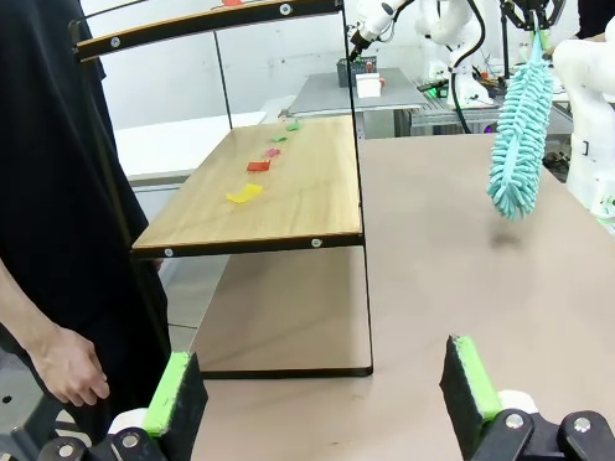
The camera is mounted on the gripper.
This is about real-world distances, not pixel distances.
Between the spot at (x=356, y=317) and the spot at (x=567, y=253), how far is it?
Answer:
32.4 centimeters
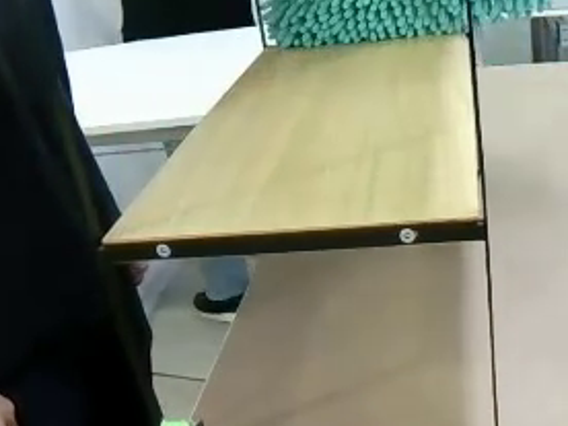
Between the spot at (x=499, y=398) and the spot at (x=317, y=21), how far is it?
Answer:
41.5 centimeters
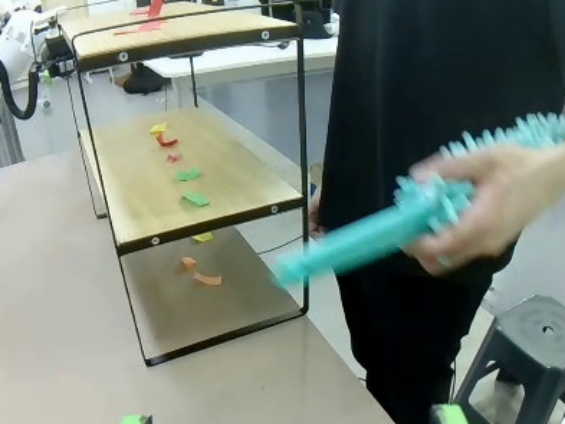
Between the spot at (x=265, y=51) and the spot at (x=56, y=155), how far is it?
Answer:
117.5 centimeters
